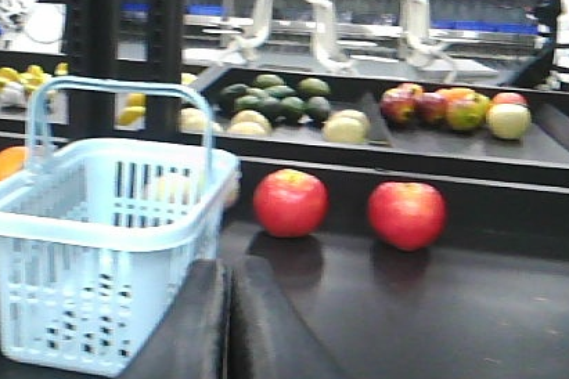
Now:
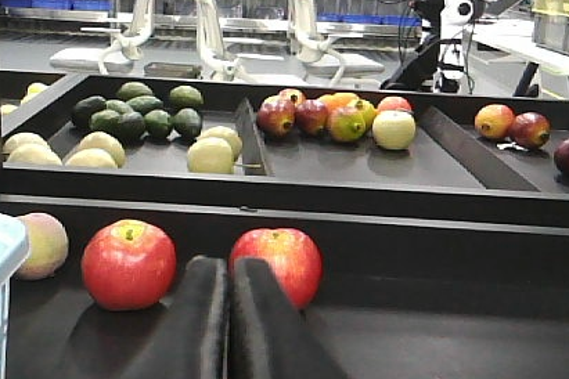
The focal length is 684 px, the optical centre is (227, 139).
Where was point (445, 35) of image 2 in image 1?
[562, 40]
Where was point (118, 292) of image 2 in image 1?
[283, 221]
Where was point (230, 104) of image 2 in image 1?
[352, 96]
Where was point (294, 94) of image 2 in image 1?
[412, 88]
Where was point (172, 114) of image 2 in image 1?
[305, 100]
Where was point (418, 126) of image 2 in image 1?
[531, 120]
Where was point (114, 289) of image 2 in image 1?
[280, 219]
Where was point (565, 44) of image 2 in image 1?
out of view
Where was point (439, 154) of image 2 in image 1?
[550, 144]
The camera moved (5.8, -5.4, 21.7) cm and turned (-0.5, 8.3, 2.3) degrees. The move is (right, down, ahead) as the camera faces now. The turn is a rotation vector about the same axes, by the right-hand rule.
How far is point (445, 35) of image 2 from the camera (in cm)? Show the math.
In image 1: (562, 40)
Lens distortion: small
With the camera's turn undone = (562, 40) rotated by (0.5, -8.3, -2.3) degrees = (443, 29)
Disparity in y = 29 - 35 = -6 px, too small to triangulate
Depth: about 224.1 cm
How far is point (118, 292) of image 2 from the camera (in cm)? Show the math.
In image 1: (283, 221)
Lens distortion: small
With the camera's turn undone = (283, 221) rotated by (0.5, -8.3, -2.3) degrees = (187, 214)
Disparity in y = 214 - 292 = -78 px
Pixels from centre = 214 - 139 = 75 px
Depth = (focal length * move down - pixels from centre * move ahead) / disparity = (684 * (-5.4) - 75 * 21.7) / (-78) = (-3693.6 - 1627.5) / (-78) = -5321.1 / (-78) = 68.2 cm
